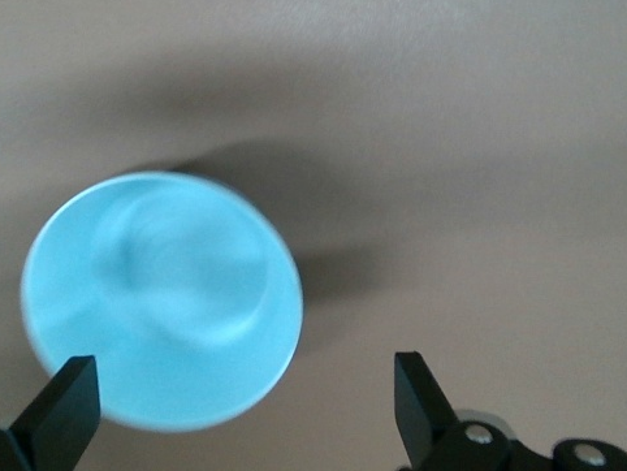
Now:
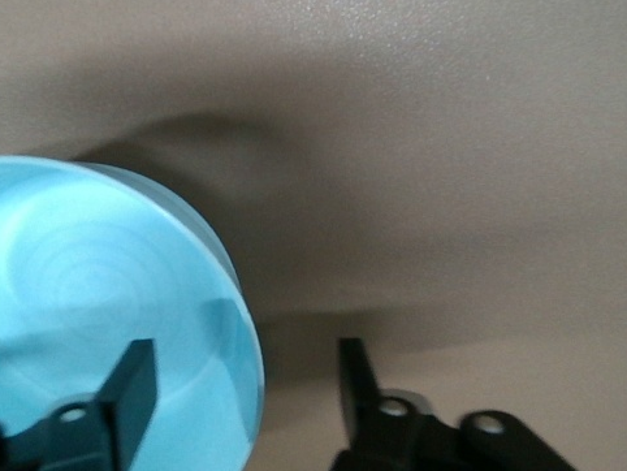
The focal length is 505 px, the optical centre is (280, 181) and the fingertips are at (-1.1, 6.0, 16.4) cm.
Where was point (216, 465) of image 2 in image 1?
[270, 366]
